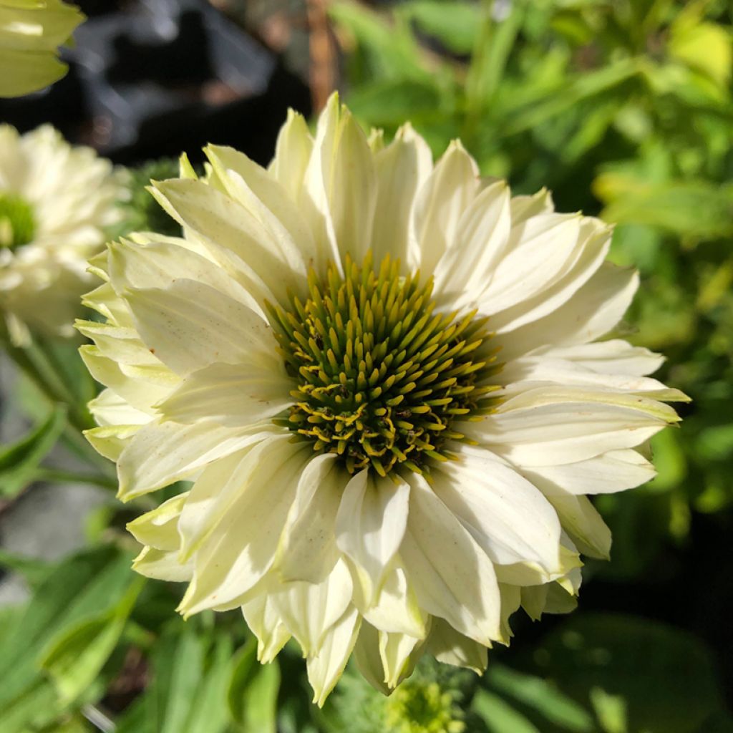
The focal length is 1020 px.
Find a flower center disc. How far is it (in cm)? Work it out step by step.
Position in the image: (380, 367)
Endpoints: (268, 306), (462, 435)
Size in the image = √((462 - 268)² + (435 - 306)²) = 233 px
Actual size ≈ 3.2 cm
Distance from the camera = focal length × actual size / size in the image = 1020 × 3.2 / 233 = 14.0 cm
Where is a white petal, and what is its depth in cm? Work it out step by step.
Position in the image: (568, 426)
Endpoints: (459, 429), (676, 416)
Size in the image = √((676 - 459)² + (429 - 416)²) = 217 px
Actual size ≈ 2.7 cm
Distance from the camera = focal length × actual size / size in the image = 1020 × 2.7 / 217 = 12.7 cm
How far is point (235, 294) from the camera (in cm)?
13.0
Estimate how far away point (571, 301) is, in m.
0.142
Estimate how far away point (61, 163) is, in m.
0.198
